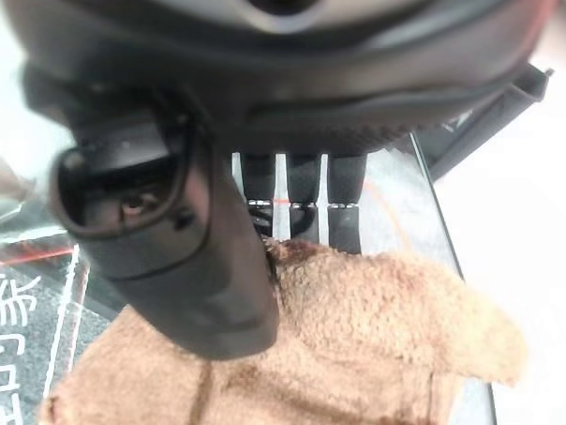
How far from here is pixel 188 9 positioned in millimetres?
39

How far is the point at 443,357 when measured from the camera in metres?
0.085

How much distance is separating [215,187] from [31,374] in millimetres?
165

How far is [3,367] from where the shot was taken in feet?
0.434

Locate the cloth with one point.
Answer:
[354,344]

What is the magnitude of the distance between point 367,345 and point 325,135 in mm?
61

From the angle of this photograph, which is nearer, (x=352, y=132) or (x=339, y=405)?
(x=352, y=132)

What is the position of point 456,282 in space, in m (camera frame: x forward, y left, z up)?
(0.084, -0.051, -0.021)

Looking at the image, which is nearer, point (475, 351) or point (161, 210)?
point (161, 210)

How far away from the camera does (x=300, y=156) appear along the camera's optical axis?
0.112 metres

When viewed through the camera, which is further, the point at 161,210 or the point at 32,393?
the point at 32,393

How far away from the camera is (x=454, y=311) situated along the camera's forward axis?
3.22 inches

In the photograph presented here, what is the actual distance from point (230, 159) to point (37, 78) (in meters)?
0.040

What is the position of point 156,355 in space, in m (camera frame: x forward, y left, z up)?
(0.102, 0.047, -0.052)

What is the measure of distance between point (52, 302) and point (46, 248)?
0.036m

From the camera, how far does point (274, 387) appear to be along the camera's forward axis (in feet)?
0.302

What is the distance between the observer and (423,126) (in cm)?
6.2

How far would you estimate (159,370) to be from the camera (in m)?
0.100
